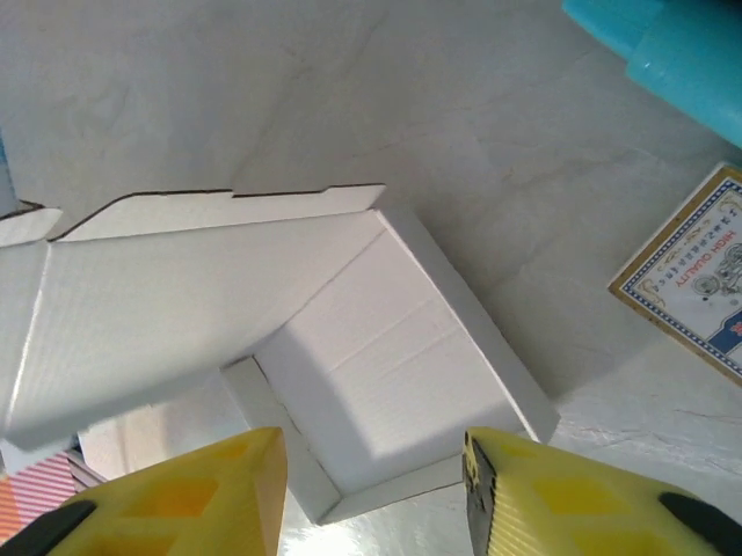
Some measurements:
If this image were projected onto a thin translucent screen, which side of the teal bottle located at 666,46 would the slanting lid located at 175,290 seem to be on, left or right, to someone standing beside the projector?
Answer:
left
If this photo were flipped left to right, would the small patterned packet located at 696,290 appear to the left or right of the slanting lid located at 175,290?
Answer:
left
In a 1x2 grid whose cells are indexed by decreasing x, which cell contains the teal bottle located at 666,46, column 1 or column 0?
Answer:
column 0
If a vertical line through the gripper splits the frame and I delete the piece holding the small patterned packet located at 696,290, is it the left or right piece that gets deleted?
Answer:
right
